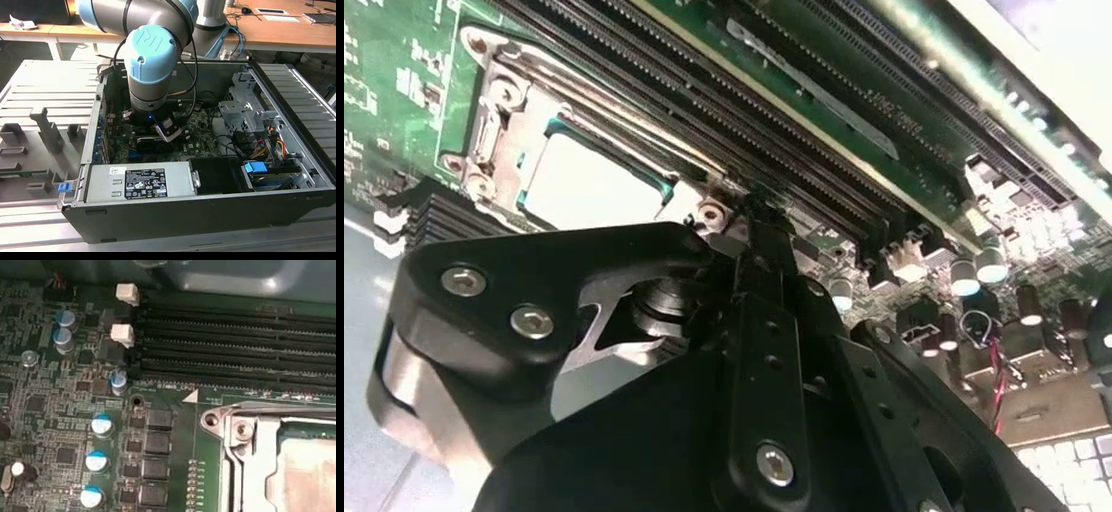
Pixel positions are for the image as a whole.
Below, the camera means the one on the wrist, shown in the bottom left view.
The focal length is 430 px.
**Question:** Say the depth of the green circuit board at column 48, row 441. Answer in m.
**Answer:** That's 0.179 m.

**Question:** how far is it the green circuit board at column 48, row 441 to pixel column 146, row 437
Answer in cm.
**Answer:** They're about 4.1 cm apart.

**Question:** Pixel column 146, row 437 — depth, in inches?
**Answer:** I'd estimate 6.8 in.

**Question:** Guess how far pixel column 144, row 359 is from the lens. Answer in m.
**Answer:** It's about 0.190 m away.

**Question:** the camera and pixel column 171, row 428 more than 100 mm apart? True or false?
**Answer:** true

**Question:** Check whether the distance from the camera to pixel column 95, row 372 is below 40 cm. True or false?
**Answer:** true

